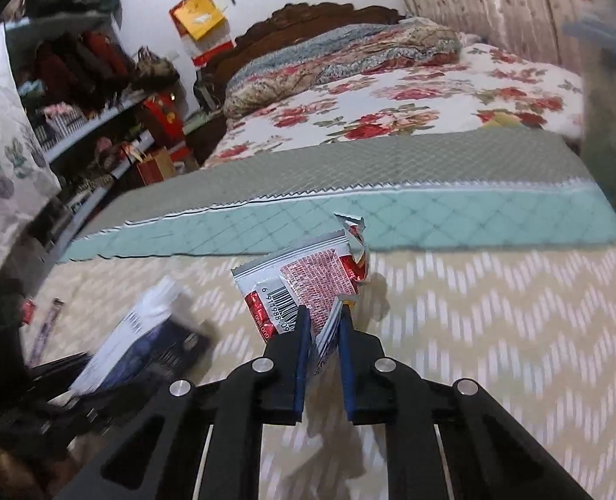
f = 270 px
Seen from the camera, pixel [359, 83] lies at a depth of ninety-seven centimetres.
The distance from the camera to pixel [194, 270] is twenty-five centimetres.
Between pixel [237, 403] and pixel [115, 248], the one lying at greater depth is pixel [115, 248].
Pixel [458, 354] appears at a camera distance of twelve centimetres.
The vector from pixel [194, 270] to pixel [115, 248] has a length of twenty-five centimetres.
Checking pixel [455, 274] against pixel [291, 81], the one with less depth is pixel [455, 274].
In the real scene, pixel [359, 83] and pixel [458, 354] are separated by one hundred fifteen centimetres, point to point.
